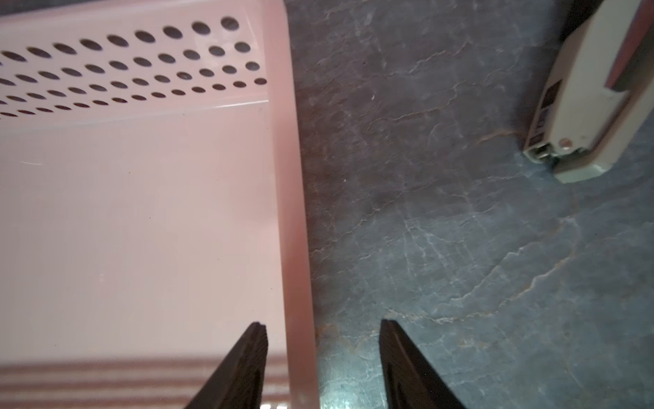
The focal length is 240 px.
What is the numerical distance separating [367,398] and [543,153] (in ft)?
0.640

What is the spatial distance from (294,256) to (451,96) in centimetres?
16.4

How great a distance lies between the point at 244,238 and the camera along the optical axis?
6.84 inches

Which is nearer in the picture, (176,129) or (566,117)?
(566,117)

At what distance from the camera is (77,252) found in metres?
0.176

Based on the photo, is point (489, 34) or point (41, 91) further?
point (489, 34)

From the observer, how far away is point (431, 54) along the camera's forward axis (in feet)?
0.589

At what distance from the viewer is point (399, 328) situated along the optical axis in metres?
0.090

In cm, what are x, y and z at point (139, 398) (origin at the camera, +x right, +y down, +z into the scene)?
(-13.9, 13.4, 17.4)

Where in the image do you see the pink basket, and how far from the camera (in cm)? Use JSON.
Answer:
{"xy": [295, 177], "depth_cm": 9.4}

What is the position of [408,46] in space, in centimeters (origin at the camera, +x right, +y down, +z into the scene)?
(6.2, -11.2, 18.1)

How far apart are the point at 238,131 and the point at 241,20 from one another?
7.4 cm

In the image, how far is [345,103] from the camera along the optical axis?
0.180 m

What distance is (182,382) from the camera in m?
0.173

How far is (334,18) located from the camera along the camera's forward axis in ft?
0.604

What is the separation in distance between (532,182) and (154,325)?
0.291 m

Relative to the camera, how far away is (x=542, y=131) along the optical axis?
0.155 m
